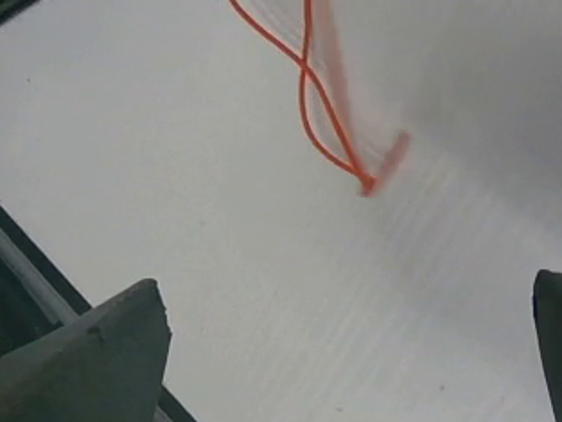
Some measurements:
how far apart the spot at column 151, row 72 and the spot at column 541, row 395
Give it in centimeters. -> 17.9 cm
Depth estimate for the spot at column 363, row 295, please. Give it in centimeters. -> 23.1 cm
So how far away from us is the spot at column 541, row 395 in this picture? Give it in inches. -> 7.8 in
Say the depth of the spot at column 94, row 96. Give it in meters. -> 0.296 m
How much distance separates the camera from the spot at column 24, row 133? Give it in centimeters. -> 33.5 cm
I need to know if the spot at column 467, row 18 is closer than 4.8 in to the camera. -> no
